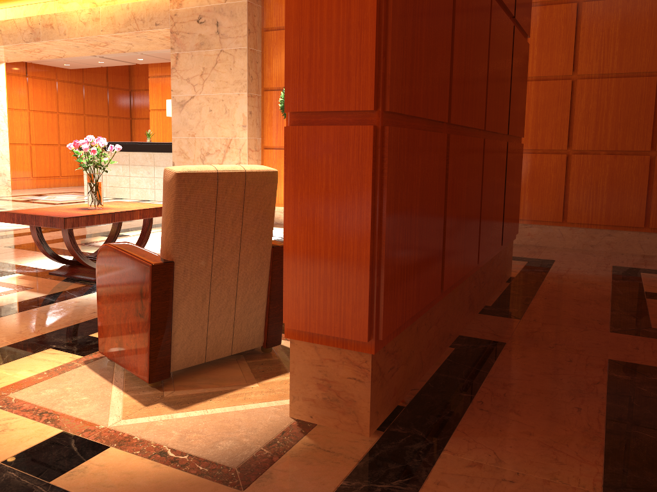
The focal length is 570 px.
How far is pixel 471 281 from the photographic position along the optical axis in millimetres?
3438

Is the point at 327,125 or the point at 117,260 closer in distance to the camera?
the point at 327,125

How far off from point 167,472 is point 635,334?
2.75 metres

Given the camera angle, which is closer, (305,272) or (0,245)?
(305,272)

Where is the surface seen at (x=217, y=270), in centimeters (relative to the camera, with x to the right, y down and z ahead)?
(-50, 21, 254)

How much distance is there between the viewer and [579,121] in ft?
20.2

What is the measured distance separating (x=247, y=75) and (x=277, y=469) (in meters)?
6.47

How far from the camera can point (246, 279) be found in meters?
2.67

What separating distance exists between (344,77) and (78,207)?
3506mm

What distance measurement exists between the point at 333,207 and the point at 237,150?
6025mm

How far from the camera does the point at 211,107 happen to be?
7.92 metres

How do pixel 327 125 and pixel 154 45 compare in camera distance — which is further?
pixel 154 45

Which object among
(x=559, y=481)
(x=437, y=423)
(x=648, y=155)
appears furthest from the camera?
(x=648, y=155)

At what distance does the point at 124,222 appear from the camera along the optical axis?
25.9ft

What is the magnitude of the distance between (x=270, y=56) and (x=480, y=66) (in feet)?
16.9

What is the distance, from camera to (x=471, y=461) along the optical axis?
1.92m

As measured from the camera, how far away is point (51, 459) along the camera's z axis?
189 centimetres

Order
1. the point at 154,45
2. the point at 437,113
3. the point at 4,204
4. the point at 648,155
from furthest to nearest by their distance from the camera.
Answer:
the point at 4,204, the point at 154,45, the point at 648,155, the point at 437,113

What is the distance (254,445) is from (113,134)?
15.3 metres

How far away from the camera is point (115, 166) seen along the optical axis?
11.5m

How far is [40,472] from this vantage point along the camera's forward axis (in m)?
1.81

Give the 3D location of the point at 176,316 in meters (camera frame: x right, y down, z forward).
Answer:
(-0.66, 0.40, 2.45)

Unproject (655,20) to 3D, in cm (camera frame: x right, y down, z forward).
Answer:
(330, -205, 573)
